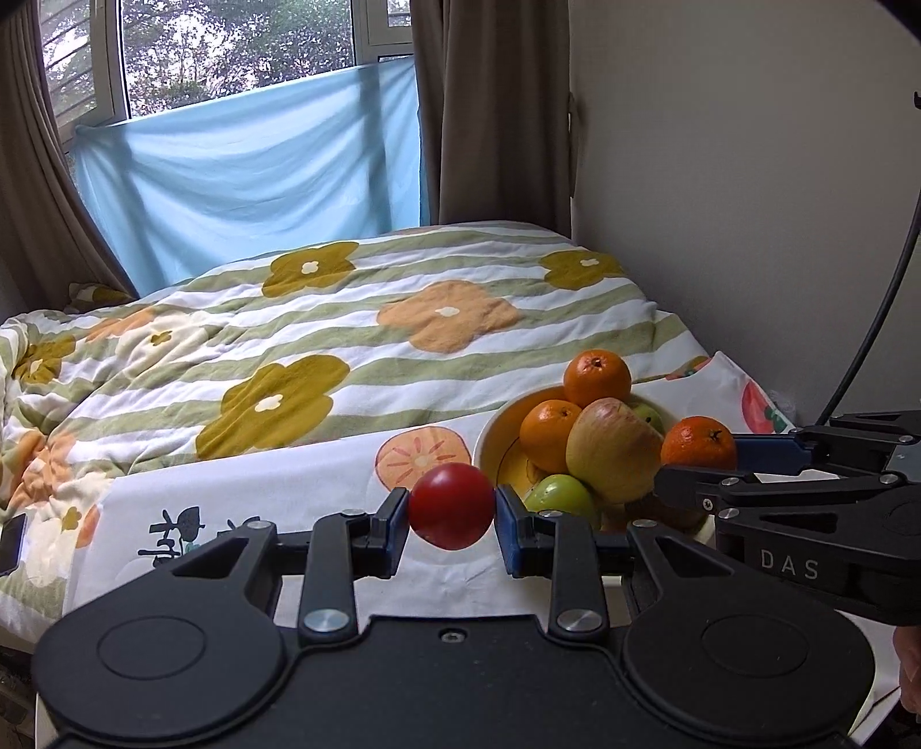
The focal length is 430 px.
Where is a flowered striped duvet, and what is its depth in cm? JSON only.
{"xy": [436, 323], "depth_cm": 86.9}
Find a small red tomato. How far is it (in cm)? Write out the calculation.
Position in the image: (452, 503)
Edge pixels: (451, 463), (451, 549)
Size in pixels = 549 - 463 = 86 px
Physical size ≈ 3.0 cm
Distance = focal length × physical size / size in pixels = 430 × 3.0 / 86 = 15.0 cm
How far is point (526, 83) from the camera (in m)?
1.123
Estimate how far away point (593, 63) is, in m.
0.969
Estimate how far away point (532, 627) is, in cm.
6.2
